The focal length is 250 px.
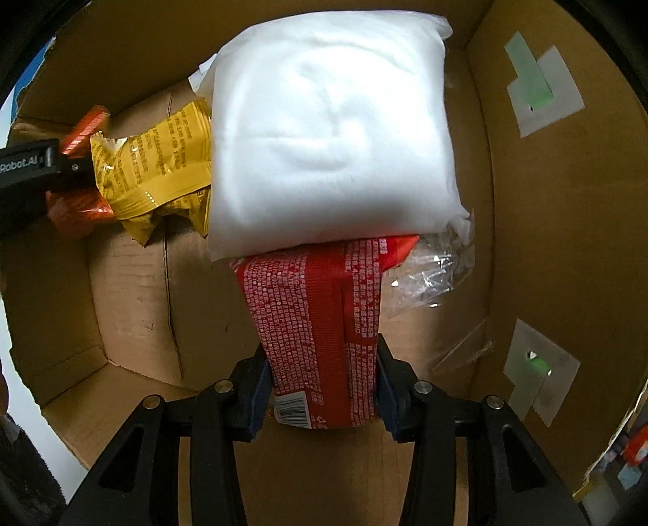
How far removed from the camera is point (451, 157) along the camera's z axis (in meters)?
0.058

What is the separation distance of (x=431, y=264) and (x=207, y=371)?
0.152 metres

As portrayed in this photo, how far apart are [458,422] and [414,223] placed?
0.066 m

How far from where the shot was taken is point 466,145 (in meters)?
0.100

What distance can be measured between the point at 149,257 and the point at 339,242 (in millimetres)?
134

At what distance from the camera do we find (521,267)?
0.086 meters

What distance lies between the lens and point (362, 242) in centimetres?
8.1

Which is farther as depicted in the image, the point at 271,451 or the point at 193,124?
the point at 271,451

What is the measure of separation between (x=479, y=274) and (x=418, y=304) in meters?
0.038

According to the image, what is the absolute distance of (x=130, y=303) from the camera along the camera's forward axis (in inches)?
5.91

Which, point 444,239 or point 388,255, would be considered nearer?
point 388,255

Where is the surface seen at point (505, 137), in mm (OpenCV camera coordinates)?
(89, -66, 82)

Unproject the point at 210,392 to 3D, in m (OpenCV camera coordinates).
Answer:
(-0.037, 0.040, 0.071)

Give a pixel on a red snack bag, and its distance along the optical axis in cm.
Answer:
(319, 316), 8.3 cm

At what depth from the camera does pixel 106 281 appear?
152 millimetres

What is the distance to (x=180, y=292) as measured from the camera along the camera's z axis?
0.140 metres

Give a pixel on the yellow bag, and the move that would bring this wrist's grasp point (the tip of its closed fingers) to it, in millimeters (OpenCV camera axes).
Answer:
(154, 170), offset (-76, -83, -43)

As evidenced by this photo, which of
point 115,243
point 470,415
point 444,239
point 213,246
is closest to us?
point 470,415

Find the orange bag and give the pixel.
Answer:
(77, 211)

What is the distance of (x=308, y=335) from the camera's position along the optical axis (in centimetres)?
8.6

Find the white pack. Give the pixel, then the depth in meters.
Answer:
(332, 134), 0.058 meters
